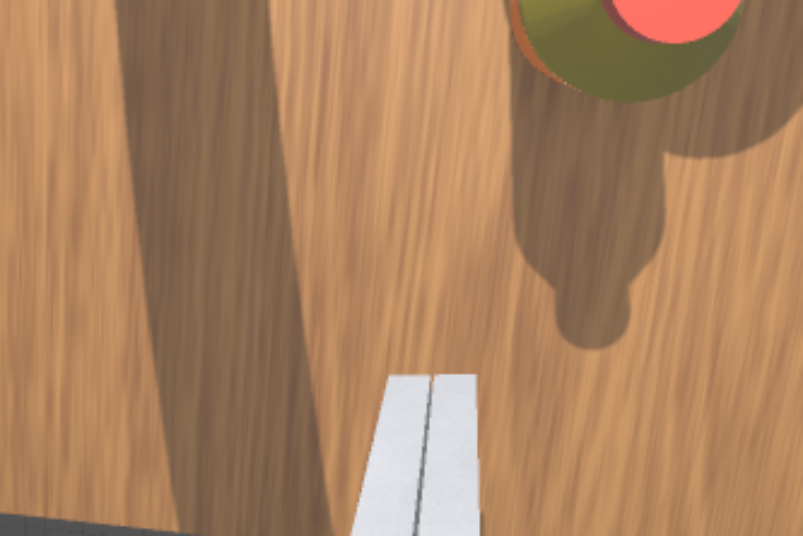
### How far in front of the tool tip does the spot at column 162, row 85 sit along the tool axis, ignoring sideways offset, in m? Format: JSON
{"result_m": 0.14}

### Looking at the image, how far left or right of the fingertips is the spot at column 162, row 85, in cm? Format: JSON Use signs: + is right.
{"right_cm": -12}

